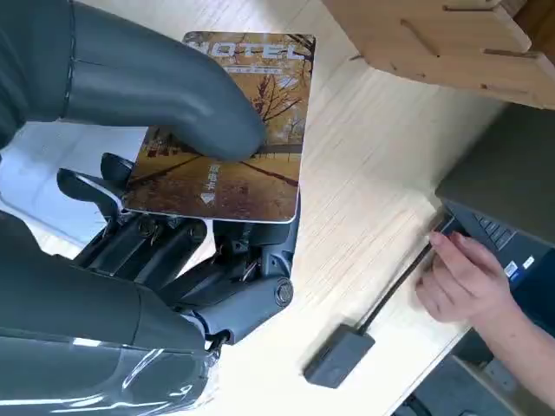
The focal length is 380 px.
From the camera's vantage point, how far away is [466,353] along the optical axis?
8.531 feet

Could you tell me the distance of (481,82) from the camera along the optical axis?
0.190 m

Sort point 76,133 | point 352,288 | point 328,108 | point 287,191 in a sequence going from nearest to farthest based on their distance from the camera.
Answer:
point 287,191 < point 76,133 < point 328,108 < point 352,288

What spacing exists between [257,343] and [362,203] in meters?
0.157

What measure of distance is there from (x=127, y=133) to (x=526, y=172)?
0.280 metres

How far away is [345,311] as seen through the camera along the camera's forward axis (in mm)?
382

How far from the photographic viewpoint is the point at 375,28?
0.693 feet

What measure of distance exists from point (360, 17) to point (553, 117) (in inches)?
7.48

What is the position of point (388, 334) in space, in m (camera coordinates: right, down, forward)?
(0.129, 0.148, 0.440)

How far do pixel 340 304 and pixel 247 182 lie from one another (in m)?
0.284

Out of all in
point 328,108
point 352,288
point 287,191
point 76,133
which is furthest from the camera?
point 352,288

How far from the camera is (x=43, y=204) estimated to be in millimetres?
197

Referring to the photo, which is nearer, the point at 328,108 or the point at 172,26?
the point at 172,26

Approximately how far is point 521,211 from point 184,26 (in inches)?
9.89

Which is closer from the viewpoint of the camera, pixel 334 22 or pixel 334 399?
pixel 334 22

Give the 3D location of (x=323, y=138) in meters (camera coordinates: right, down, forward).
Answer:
(0.033, -0.050, 0.274)

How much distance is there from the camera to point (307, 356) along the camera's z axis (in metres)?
0.384

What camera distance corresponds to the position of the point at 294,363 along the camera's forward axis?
1.241ft

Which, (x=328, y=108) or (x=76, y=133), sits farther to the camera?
(x=328, y=108)

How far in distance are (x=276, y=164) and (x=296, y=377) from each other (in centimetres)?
33.3

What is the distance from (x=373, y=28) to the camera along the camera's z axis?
21.5cm

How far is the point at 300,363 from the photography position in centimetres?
38.3

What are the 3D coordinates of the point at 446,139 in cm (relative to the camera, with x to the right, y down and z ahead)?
(14.8, -6.0, 33.9)
